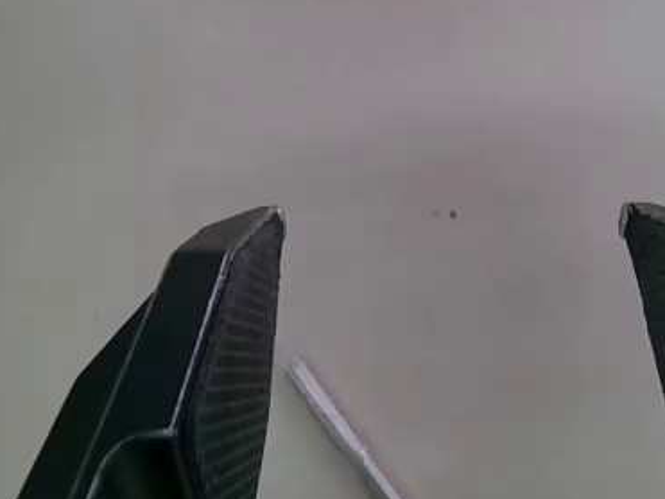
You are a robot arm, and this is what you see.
What depth does the camera see the spot at x=131, y=350 at in cm? Answer in JSON. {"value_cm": 6.8}
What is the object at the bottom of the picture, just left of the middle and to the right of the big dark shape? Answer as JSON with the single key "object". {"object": "thin silver-grey rod"}
how far the spot at x=266, y=313 from the point at x=386, y=487
Report lengths in cm. Answer in JSON. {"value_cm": 10.9}
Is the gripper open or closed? It is open.
Distance of the spot at x=242, y=472 from camera < 20 centimetres? Answer in JSON. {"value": true}
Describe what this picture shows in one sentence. Two dark gripper fingers are held over a plain pale surface, with a thin silver-grey rod lying at the bottom and a couple of small dark specks further up.
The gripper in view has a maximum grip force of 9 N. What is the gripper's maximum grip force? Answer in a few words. 9 N
Depth ordering question: the point at x=386, y=487 in front of the spot at x=203, y=350 relative to the camera? Answer in JSON. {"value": false}
